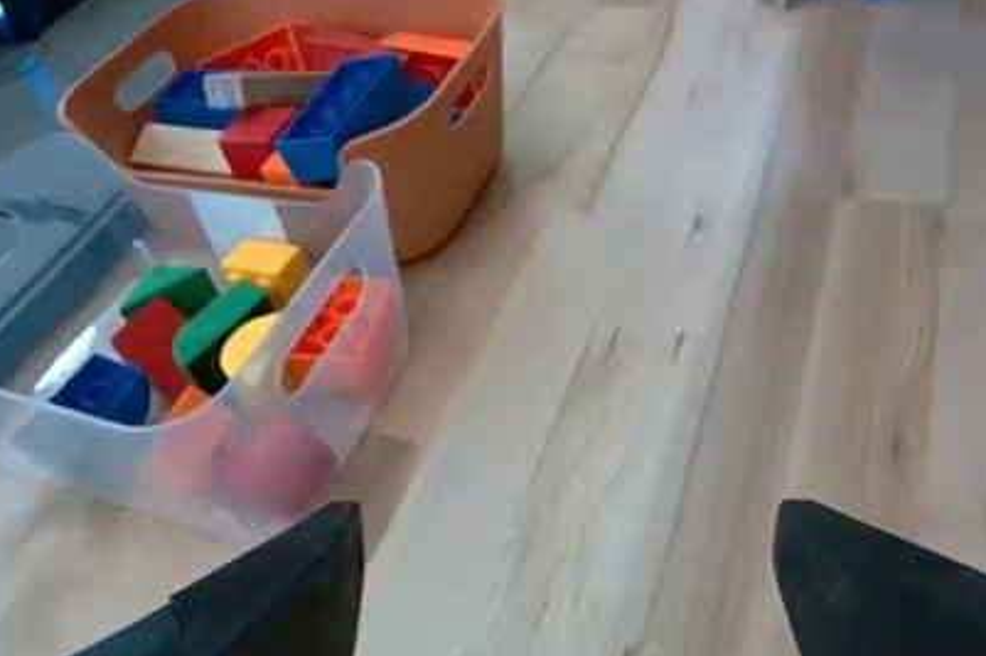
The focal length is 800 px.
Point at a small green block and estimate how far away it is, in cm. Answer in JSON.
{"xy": [244, 300], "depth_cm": 33.1}
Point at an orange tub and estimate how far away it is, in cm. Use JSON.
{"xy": [433, 153], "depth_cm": 34.9}
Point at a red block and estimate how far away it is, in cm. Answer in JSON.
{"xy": [249, 138], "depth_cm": 36.3}
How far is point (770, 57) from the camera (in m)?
0.45
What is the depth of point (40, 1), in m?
3.33
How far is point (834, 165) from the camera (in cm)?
38.2
